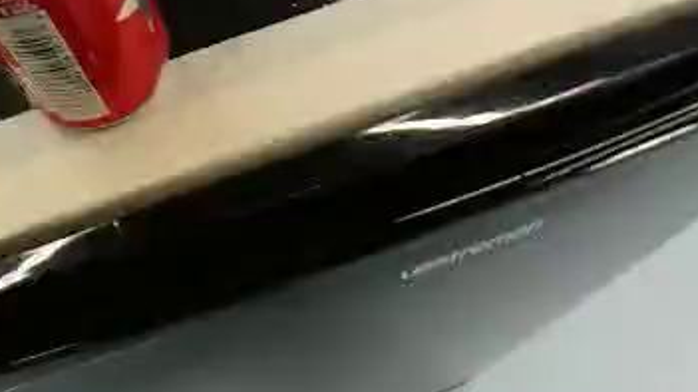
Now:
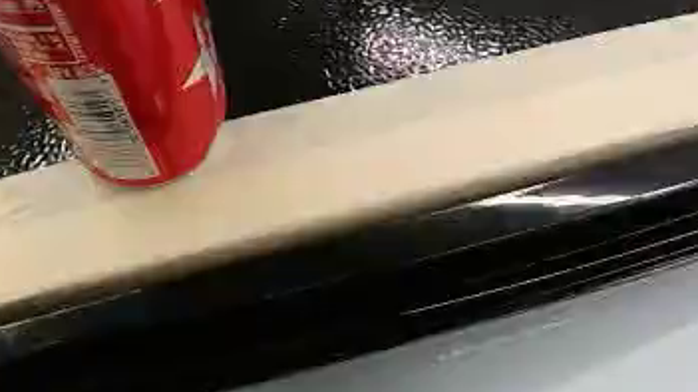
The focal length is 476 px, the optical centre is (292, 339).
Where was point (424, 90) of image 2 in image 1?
[361, 9]
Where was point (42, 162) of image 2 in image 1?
[2, 115]
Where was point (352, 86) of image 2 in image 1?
[291, 13]
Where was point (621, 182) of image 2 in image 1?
[555, 79]
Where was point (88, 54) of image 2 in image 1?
out of view
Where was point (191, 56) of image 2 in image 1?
out of view
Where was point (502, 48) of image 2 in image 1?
out of view
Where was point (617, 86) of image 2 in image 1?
out of view
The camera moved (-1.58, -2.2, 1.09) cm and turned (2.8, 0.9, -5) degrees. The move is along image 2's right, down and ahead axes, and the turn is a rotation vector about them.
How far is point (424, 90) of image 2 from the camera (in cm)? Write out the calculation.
Same point in image 1: (361, 9)
Lens distortion: small
With the camera's turn undone = (361, 9) rotated by (-2.8, -0.9, 5) degrees = (378, 50)
Shift in x = 378 - 424 = -46 px
Pixels from centre = 378 - 292 = 86 px
Depth = (focal length · move right - pixels from centre · move ahead) / shift = (476 · (-1.58) - 86 · 1.09) / (-46) = (-752.08 - 93.74) / (-46) = -845.82 / (-46) = 18.4 cm
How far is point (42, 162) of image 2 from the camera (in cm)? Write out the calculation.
Same point in image 1: (2, 115)
Lens distortion: small
With the camera's turn undone = (2, 115) rotated by (-2.8, -0.9, 5) degrees = (18, 117)
Shift in y = 117 - 162 = -45 px
Pixels from centre = 117 - 339 = -222 px
Depth = (focal length · move down - pixels from centre · move ahead) / shift = (476 · (-2.2) - (-222) · 1.09) / (-45) = (-1047.2 - (-241.98)) / (-45) = -805.22 / (-45) = 17.9 cm
